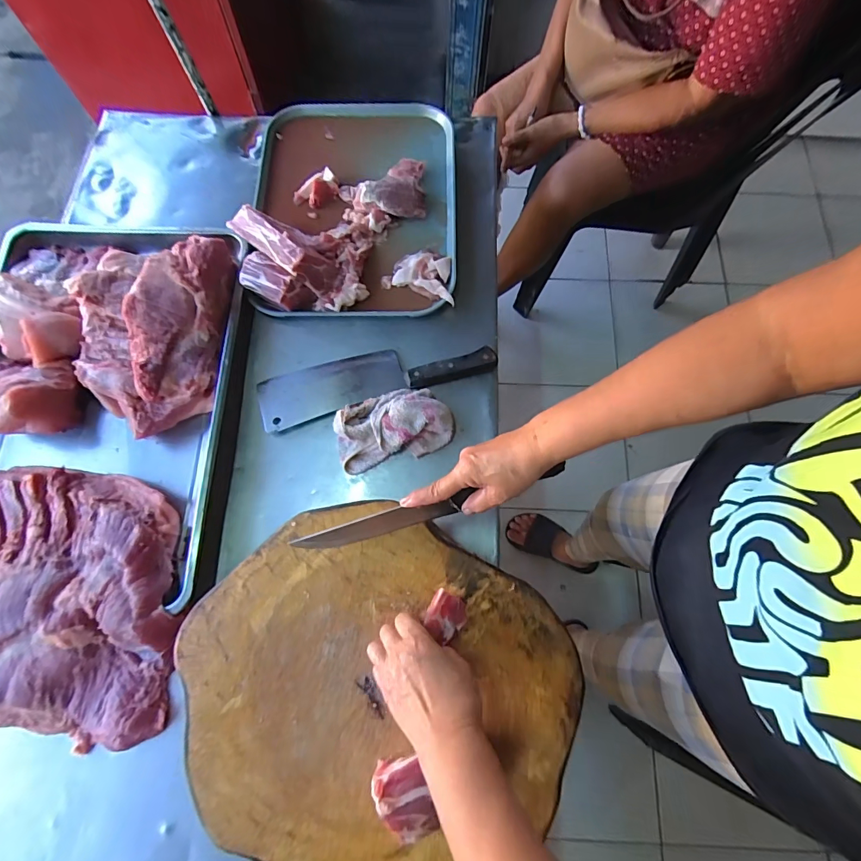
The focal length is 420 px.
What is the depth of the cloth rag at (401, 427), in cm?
61.1
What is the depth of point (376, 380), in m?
0.631
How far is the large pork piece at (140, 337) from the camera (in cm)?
63.5
